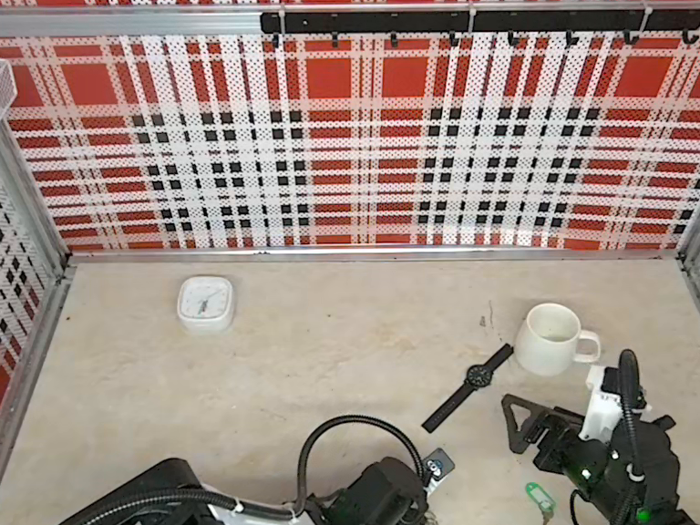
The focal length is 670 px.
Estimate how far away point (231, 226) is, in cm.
127.5
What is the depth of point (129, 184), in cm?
117.5
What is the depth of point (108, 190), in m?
1.185
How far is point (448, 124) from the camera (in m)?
1.098
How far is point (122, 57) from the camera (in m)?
0.985
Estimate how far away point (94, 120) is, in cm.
107.6
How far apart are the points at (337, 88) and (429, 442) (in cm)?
56.0
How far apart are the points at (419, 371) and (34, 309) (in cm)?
71.1
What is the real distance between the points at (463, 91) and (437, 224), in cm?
29.2
